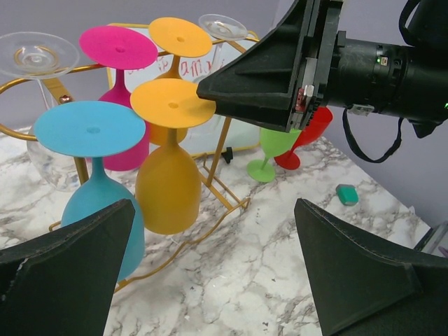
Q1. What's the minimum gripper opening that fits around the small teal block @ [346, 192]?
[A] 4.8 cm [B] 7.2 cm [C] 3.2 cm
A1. A

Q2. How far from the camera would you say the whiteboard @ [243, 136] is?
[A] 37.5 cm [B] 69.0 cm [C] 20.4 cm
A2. B

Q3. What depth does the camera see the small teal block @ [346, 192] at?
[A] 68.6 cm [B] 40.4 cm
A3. A

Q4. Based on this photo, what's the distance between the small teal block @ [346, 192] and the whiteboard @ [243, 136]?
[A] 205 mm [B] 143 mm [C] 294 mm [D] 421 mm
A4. C

